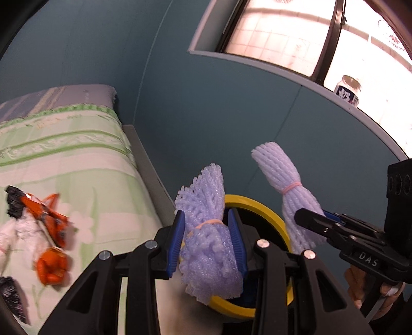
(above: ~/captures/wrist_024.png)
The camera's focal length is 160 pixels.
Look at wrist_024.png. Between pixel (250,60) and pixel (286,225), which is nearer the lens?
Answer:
Pixel (286,225)
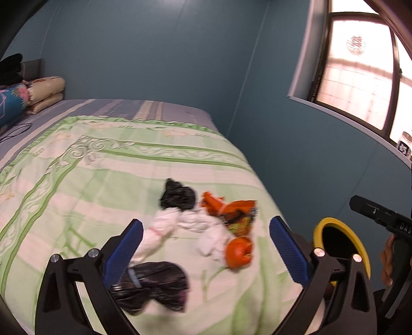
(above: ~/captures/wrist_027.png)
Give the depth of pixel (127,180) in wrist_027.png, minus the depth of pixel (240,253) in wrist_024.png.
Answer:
28.7 centimetres
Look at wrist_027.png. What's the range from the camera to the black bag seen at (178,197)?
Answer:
Roughly 31.1 centimetres
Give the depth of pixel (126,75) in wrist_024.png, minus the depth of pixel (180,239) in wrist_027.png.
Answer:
89.6 centimetres
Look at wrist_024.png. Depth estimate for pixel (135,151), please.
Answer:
Roughly 125.2 centimetres
